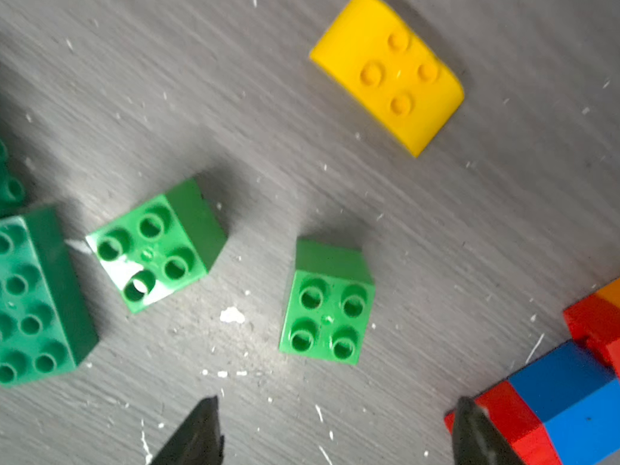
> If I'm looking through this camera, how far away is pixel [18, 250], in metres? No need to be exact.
0.17 m
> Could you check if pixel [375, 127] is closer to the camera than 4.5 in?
nope
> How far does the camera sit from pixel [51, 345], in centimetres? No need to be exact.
18 cm
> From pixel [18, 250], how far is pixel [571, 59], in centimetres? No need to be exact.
25 cm
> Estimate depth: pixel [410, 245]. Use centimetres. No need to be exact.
19 cm
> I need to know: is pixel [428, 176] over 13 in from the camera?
nope
